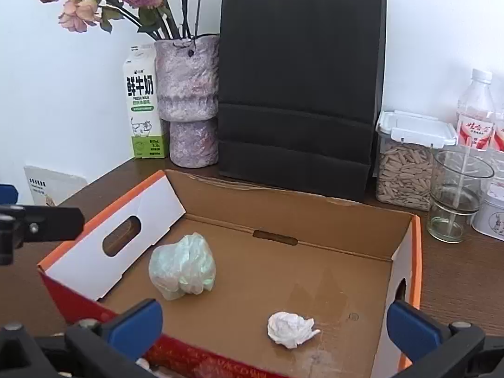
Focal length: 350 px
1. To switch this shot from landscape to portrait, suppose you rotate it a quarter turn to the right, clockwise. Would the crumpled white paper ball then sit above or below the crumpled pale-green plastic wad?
below
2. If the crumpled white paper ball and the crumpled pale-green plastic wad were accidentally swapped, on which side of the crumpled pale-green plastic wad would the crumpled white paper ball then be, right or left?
left
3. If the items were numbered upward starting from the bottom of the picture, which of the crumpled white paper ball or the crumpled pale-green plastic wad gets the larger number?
the crumpled pale-green plastic wad
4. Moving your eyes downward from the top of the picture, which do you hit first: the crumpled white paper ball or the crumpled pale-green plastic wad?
the crumpled pale-green plastic wad
